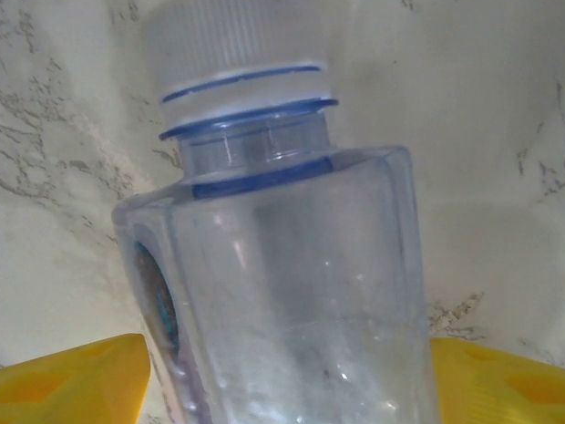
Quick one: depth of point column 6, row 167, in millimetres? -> 102mm
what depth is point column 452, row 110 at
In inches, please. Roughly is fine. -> 4in
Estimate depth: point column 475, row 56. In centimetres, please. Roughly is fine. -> 9cm
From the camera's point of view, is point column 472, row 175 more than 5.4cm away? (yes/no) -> yes
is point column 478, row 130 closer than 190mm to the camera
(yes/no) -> yes
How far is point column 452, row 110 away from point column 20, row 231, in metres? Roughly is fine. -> 0.13m
